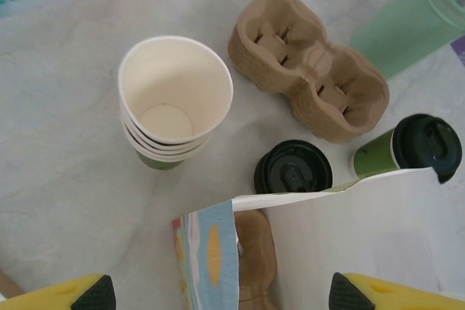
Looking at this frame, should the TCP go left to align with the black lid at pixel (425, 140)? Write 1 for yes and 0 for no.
0
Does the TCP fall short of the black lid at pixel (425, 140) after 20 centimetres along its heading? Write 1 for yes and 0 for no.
1
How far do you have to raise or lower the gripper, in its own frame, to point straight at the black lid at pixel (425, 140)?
down 5.0 centimetres
